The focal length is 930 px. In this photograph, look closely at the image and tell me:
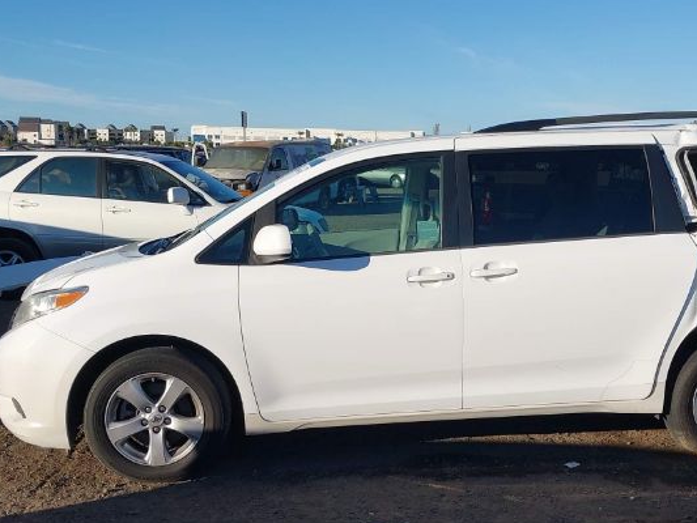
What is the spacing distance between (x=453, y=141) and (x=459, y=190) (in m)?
0.31

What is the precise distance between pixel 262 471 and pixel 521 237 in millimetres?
2022

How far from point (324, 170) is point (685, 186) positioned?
2.13 meters

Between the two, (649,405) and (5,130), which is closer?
(649,405)

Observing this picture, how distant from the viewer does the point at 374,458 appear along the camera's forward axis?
18.4 ft

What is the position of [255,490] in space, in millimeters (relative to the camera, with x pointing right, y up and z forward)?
(-506, -1259, 5118)

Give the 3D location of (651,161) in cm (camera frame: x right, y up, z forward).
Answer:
(180, 59, 541)

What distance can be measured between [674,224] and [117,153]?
26.0 ft

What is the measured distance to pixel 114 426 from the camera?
514cm

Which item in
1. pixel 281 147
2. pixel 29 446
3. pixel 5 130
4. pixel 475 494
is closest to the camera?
pixel 475 494

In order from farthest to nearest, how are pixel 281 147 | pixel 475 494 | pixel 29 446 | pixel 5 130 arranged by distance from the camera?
pixel 5 130 → pixel 281 147 → pixel 29 446 → pixel 475 494

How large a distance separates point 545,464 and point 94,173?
7.69 m

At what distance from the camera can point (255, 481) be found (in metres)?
5.26

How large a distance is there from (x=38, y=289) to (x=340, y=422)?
1918 mm

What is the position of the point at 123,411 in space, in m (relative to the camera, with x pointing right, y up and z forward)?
(-1.23, -0.82, 5.18)

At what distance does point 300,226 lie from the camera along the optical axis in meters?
5.34

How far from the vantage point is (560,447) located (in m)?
5.68

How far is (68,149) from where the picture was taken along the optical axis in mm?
11851

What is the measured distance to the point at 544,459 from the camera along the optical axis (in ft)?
17.9

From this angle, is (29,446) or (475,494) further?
(29,446)

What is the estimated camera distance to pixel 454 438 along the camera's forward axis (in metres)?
5.91

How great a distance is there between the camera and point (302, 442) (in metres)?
5.96

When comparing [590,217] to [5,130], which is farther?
[5,130]
